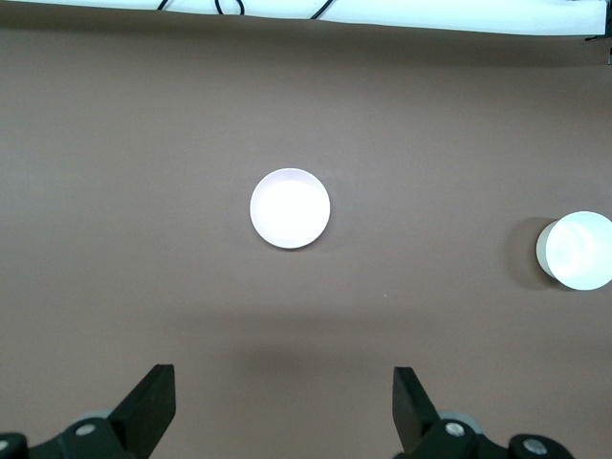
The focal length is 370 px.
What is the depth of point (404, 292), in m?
0.593
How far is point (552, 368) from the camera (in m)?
0.591
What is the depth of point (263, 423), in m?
0.586
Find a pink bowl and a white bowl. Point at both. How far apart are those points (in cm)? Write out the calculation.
Pink bowl: pixel (290, 208), depth ≈ 58.5 cm
White bowl: pixel (577, 251), depth ≈ 58.4 cm
Gap in the image plane ≈ 46.1 cm
Depth gap = 58.5 - 58.4 = 0.1 cm
Distance = √(gap in the image plane² + depth gap²) = √(46.1² + 0.1²) = 46.1 cm
